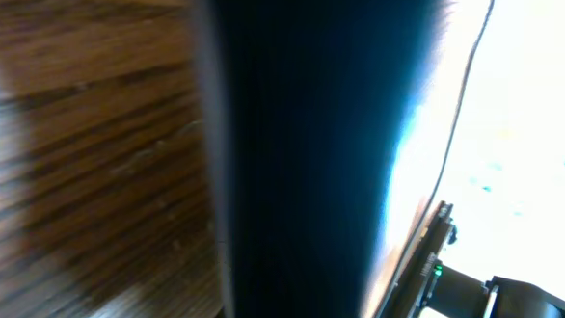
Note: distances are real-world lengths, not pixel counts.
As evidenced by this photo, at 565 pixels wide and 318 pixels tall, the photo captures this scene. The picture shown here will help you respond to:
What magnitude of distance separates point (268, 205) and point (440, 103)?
0.25 metres

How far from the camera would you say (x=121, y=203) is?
0.241 feet

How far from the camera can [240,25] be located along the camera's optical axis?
0.267 ft

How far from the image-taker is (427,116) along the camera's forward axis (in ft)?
0.87

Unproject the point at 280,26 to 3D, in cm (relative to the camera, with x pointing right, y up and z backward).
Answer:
(-0.1, 3.9, -9.3)

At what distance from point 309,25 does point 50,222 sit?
90 millimetres

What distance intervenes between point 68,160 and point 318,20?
8.5 cm

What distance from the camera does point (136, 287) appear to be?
8.4 centimetres

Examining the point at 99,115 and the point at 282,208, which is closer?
the point at 99,115

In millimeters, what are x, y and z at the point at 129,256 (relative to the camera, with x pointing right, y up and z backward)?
(-39, -25, -79)

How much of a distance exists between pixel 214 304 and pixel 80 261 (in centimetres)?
5.8

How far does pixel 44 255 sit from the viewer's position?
64 millimetres

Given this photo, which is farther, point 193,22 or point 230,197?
point 230,197

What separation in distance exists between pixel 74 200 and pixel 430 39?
0.23 metres

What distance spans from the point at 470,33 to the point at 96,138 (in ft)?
1.14

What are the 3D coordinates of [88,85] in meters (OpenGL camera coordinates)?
(-0.038, 0.015, -0.061)

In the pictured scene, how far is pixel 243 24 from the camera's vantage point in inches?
3.23

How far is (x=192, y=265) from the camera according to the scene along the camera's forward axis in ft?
0.32

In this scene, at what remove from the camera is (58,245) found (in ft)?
0.21

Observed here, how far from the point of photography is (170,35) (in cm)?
7.1

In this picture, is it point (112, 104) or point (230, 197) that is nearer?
point (112, 104)
